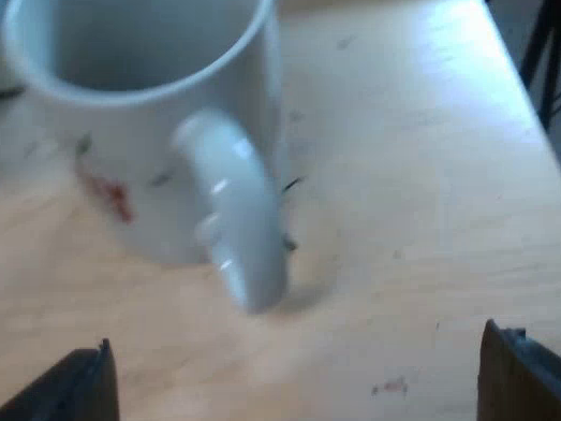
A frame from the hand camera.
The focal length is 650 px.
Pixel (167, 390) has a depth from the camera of 25 cm.
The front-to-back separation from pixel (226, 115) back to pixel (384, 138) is 9 cm.
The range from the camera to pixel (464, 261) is 26 cm.
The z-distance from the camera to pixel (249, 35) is 20 cm.
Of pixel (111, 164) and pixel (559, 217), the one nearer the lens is pixel (111, 164).
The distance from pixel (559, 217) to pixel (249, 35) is 15 cm.
